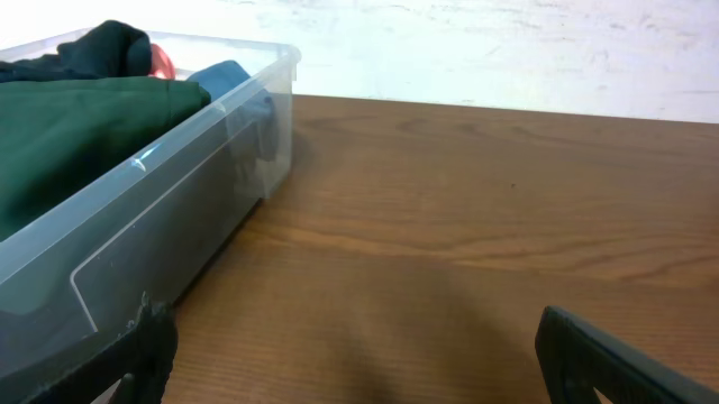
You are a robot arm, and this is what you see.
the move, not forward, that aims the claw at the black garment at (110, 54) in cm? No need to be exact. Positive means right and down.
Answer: [-23, -6]
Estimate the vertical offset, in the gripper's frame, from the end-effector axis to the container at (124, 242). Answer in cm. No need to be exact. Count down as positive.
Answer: 4
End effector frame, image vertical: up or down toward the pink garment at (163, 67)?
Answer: up
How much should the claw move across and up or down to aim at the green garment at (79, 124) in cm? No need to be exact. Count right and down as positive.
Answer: [-17, -2]
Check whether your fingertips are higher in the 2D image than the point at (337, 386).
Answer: yes
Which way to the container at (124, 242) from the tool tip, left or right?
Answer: left
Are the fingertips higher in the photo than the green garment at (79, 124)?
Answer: no
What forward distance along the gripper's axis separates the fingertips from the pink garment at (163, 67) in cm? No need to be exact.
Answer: 33
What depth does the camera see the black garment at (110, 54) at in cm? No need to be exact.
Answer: 33
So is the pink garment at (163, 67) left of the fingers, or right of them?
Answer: left
